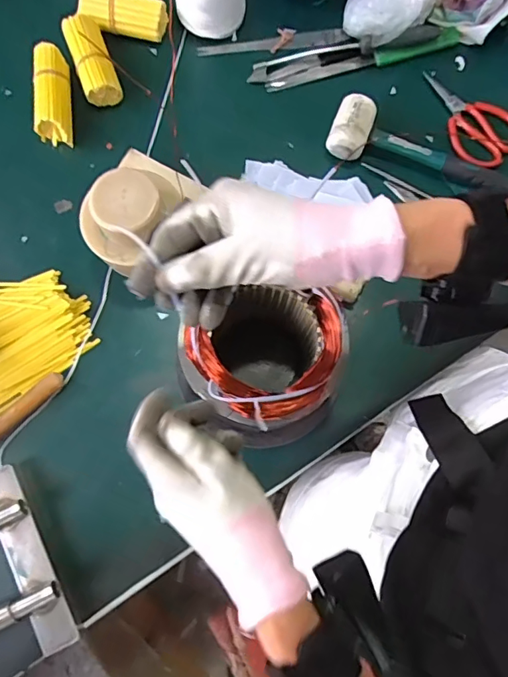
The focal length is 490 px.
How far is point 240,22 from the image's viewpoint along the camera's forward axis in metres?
0.676

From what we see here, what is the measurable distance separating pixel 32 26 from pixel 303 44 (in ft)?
1.196

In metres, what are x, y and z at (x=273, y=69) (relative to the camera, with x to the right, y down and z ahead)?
(0.026, -0.361, 0.670)

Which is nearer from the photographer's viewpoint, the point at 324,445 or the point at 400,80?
the point at 324,445

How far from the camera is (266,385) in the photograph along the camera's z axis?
0.581m

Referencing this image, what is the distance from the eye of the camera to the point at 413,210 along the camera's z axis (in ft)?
0.926

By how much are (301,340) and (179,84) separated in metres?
0.386

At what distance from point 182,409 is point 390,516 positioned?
18.3 cm

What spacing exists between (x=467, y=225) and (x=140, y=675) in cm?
91.2

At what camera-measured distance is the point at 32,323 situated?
584 millimetres

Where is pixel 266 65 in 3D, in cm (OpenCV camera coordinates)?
(1.7, -36.8, 67.0)

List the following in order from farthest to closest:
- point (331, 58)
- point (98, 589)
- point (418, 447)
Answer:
point (331, 58) > point (98, 589) > point (418, 447)

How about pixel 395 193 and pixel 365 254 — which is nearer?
pixel 365 254

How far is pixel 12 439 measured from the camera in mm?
563

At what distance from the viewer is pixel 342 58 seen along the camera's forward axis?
66.7 centimetres

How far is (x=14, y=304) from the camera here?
59.2 cm

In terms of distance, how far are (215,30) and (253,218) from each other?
52.4 cm

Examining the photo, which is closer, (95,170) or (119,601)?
(119,601)

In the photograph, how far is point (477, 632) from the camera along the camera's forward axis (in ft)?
0.915

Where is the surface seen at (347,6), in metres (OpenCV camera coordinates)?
(0.123, -0.435, 0.654)

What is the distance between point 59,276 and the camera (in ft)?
2.001

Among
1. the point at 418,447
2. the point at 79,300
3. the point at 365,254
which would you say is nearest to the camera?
the point at 365,254

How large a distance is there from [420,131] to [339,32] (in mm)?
175
